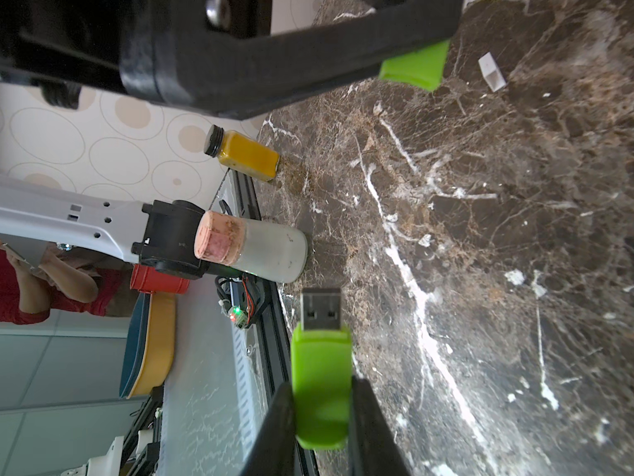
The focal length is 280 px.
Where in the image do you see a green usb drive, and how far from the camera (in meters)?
[321, 360], 0.084 meters

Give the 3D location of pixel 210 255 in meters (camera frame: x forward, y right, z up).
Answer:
(0.278, -0.104, -0.016)

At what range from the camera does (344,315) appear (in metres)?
0.26

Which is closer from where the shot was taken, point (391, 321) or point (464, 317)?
point (464, 317)

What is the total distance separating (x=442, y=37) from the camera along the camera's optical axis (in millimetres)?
76

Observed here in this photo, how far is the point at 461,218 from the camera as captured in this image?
189 mm

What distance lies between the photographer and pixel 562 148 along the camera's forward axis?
152 mm

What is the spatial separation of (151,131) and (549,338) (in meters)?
0.67

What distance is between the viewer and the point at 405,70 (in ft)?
0.27

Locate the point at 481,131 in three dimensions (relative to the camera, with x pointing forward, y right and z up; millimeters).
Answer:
(192, 116, 70)

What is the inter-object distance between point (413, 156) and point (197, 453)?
20.05 inches

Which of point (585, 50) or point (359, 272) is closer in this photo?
point (585, 50)

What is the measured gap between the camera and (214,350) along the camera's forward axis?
1.571ft

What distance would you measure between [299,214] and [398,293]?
0.18 meters

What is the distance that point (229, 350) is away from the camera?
1.413 ft

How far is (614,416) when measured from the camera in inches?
4.58

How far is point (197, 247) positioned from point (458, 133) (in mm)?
256

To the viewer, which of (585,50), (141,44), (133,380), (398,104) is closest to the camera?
(141,44)
